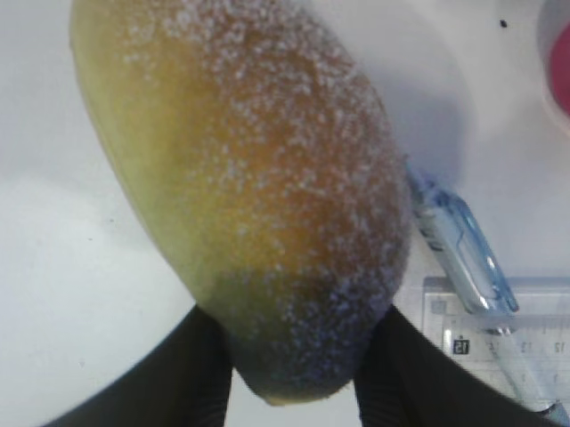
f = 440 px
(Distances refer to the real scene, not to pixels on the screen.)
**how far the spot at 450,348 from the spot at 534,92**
roughly 0.08 meters

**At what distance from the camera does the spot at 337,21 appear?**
roughly 0.13 meters

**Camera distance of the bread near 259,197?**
roughly 0.08 meters

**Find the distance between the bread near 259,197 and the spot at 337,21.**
roughly 0.08 meters

